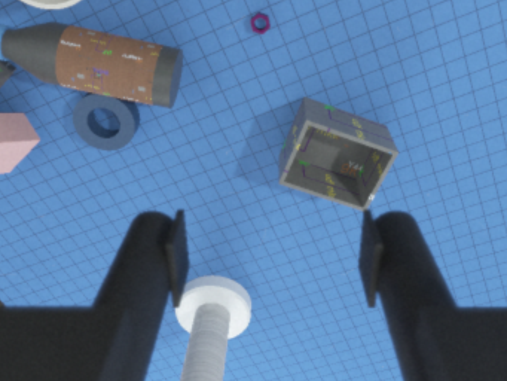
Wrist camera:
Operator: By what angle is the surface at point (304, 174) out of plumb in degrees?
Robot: 0
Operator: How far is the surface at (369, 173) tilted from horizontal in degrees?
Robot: 89
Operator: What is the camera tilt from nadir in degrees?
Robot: 32
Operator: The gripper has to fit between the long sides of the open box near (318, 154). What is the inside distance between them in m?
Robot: 0.060
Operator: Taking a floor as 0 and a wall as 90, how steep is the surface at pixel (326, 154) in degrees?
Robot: 0
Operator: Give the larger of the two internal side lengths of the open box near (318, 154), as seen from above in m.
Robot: 0.080
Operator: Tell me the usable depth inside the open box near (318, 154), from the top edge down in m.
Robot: 0.053
